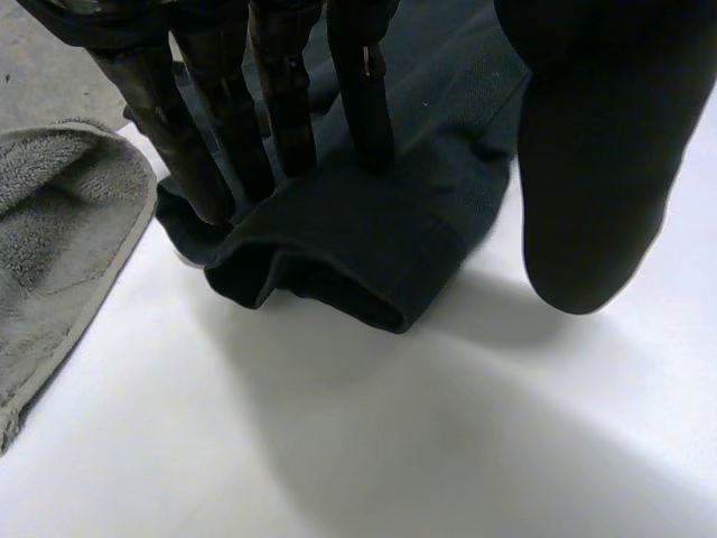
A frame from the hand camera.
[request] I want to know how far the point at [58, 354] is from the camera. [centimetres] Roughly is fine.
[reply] 22 cm
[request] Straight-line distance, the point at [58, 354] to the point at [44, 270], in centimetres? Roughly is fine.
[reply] 7 cm
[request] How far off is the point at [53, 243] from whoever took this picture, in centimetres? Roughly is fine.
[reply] 27 cm
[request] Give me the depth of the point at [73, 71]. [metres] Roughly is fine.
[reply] 0.50 m
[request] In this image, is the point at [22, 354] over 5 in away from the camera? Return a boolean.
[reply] True
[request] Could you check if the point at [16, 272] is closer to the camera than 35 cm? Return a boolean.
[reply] True
